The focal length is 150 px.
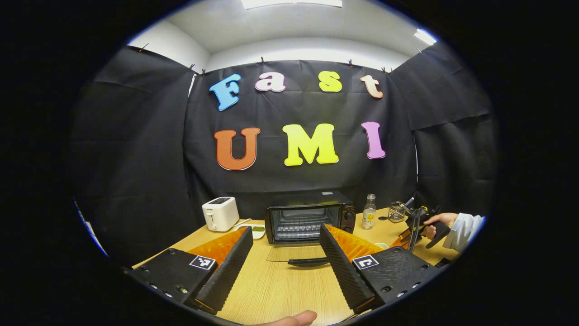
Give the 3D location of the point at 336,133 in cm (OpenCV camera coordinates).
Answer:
(31.3, -23.2, 86.5)

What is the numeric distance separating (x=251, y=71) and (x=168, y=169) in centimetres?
101.1

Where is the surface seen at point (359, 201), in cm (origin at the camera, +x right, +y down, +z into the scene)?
(47.0, 26.3, 82.7)

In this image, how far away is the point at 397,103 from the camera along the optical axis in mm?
775

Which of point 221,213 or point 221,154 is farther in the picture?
point 221,154

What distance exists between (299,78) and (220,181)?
1005mm

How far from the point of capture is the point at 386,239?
1.366ft

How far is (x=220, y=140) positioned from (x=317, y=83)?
0.824m

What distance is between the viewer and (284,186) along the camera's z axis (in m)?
0.865

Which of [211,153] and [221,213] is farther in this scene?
[211,153]

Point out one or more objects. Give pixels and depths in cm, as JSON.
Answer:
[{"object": "oven", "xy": [309, 217], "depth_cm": 67.5}]

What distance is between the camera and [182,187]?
777 mm

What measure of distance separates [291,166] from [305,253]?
1.883 feet

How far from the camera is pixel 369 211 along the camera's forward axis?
1.703 feet

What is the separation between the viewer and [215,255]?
7.8 cm

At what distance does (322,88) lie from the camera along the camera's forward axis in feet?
2.861

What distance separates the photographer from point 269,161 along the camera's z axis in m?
0.885

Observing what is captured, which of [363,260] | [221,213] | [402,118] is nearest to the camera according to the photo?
[363,260]
